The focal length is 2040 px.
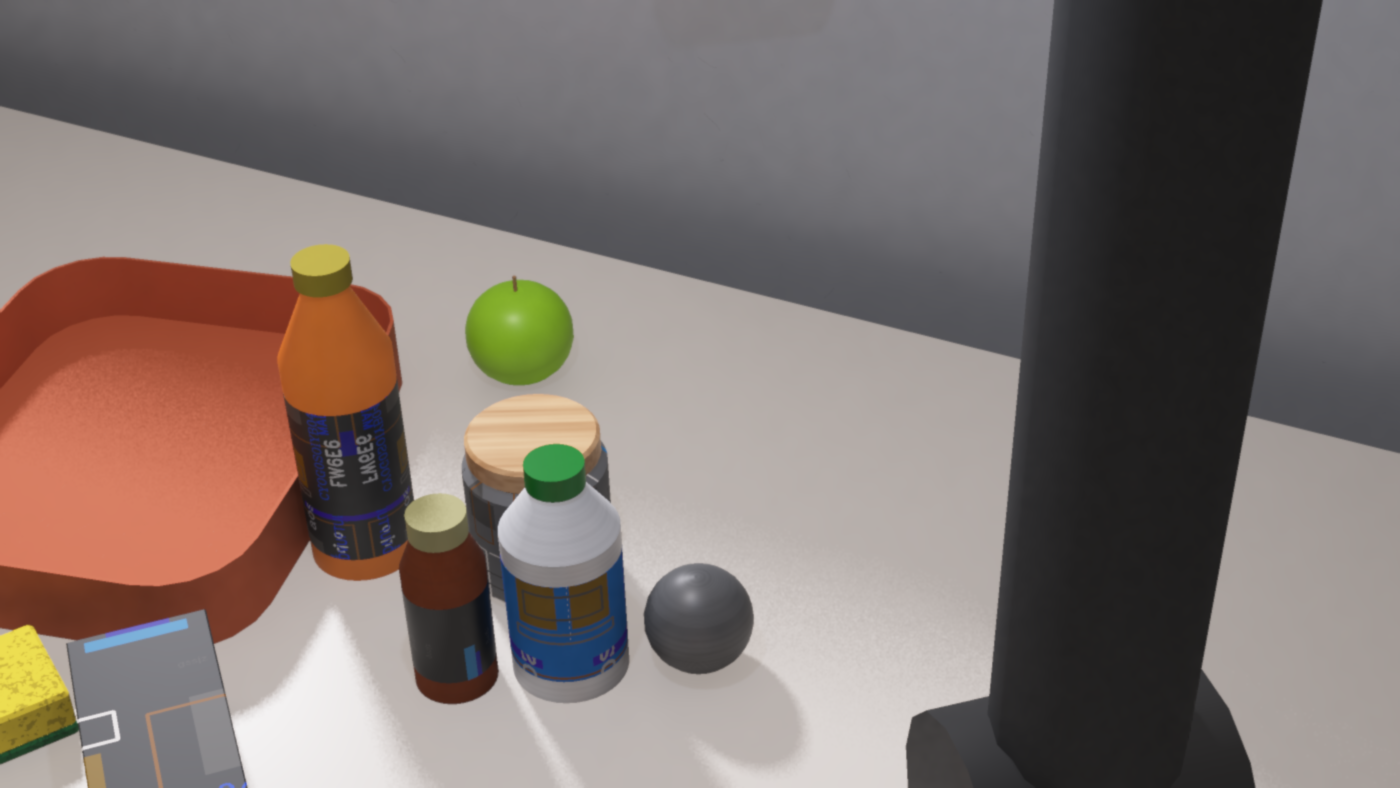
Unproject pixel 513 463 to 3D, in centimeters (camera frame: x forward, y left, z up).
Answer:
(104.7, 9.6, -3.6)

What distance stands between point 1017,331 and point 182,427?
53.9cm

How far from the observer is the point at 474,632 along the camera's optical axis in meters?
1.02

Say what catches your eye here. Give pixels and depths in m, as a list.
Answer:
- bottle (344, 421): 1.057 m

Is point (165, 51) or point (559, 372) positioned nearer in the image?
point (559, 372)

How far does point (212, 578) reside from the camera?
41.72 inches

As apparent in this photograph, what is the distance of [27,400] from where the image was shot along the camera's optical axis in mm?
1262

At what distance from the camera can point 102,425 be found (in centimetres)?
123.8

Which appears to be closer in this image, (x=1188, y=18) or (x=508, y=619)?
(x=1188, y=18)

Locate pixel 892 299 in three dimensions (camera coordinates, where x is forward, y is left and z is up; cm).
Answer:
(137.9, -13.0, 6.4)

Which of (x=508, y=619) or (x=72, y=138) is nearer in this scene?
(x=508, y=619)

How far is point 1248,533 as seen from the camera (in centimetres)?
113.2

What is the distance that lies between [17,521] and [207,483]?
108mm

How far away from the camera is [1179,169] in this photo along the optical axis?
2.010ft

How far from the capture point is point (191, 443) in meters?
1.22

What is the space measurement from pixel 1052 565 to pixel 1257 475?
491 mm

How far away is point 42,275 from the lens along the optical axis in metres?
1.30

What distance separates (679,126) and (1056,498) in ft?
2.37
